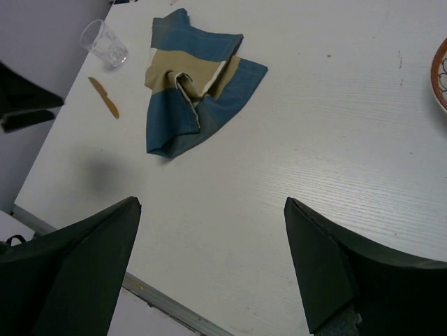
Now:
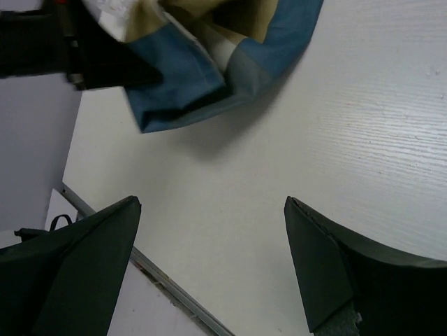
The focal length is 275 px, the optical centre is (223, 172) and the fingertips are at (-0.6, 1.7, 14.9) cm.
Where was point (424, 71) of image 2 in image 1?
[337, 134]
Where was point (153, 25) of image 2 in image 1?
[169, 86]
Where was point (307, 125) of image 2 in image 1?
[268, 161]
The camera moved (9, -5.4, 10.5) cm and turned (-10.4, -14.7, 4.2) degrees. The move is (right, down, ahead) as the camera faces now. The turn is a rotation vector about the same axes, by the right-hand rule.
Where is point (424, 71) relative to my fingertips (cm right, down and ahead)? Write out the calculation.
Match in image 1: (337, 134)
Lens distortion: small, but the point shifts too little to triangulate reliably
Depth ≈ 23.8 cm
Right of the camera ≈ 17.7 cm
Down from the camera ≈ -8.9 cm
From the fingertips = (right, down, depth) − fingertips = (17.7, -8.9, 23.8) − (-0.6, 1.7, 14.9) = (18.3, -10.6, 8.9) cm
Between the fingers? no
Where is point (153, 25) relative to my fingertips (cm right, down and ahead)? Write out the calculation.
Match in image 1: (169, 86)
Lens distortion: small
Without the rotation = (169, 86) rotated by (10.4, 14.7, -4.2) degrees = (231, 31)
Shift in x = 231 − 153 = 78 px
Pixels from centre = 231 − 223 = 8 px
Depth = (focal length × move right − pixels from centre × move ahead) ÷ shift = (275 × 9 − 8 × 10.5) ÷ 78 = (2475 − 84) ÷ 78 = 2391 ÷ 78 = 30.7 cm
Right of the camera ≈ -8.0 cm
Down from the camera ≈ -16.5 cm
From the fingertips = (right, down, depth) − fingertips = (-8.0, -16.5, 30.7) − (-0.6, 1.7, 14.9) = (-7.4, -18.2, 15.8) cm
Between the fingers? no
